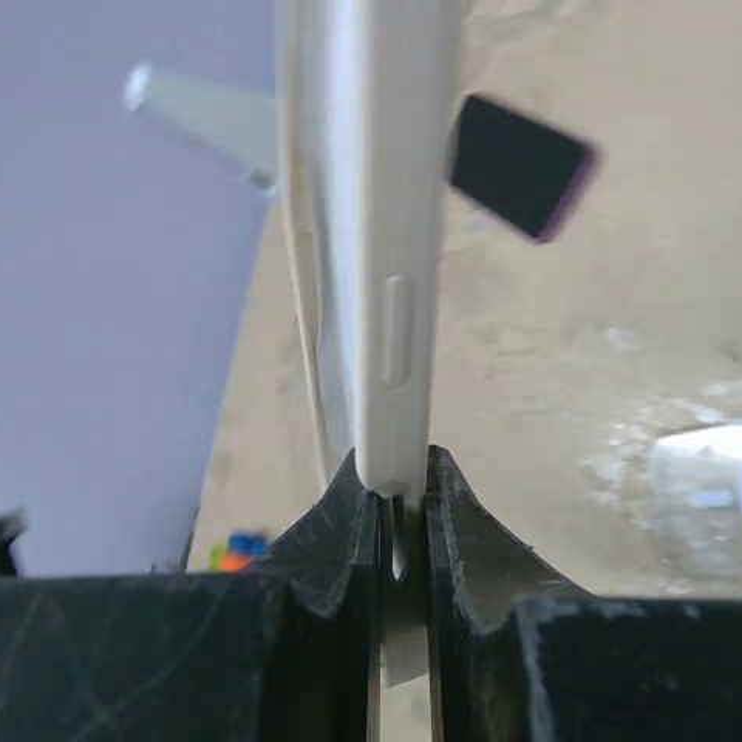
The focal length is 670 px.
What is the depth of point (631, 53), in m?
0.425
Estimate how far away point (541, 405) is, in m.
0.431
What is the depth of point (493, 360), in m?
0.469
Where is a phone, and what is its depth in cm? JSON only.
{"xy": [523, 166], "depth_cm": 46.9}
